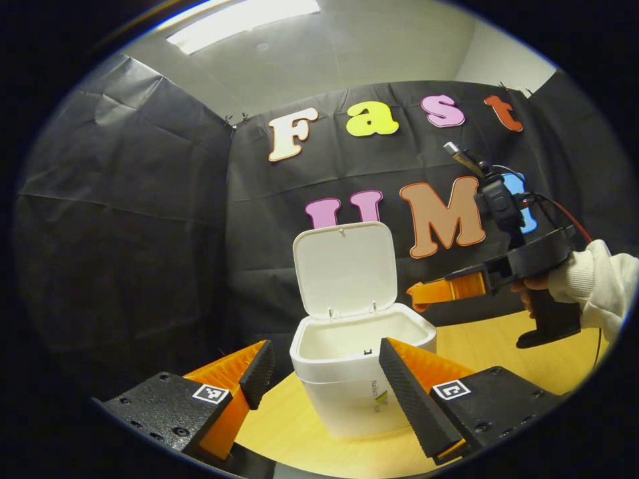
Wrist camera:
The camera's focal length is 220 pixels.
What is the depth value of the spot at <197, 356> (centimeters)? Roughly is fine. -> Close to 56 centimeters.
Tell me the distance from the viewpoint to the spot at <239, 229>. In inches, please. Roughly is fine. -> About 36 inches from the camera.
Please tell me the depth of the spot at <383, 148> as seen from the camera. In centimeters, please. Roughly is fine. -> Approximately 73 centimeters.
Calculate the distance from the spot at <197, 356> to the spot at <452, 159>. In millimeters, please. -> Looks like 1265 millimeters.
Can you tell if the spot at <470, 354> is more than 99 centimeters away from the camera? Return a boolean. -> False
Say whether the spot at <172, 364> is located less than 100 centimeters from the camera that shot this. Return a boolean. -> True
